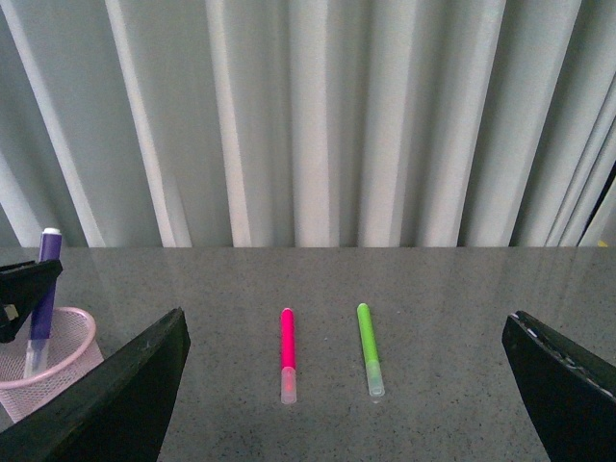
(1) To bring the purple pen at <37, 351> within the gripper's grasp, should the gripper travel toward the camera image's left side?
Solution: Yes
(2) If a caption for this image read 'the purple pen at <37, 351> is on the left, the pink pen at <287, 327> is on the right', would the caption contain an error?
Solution: No
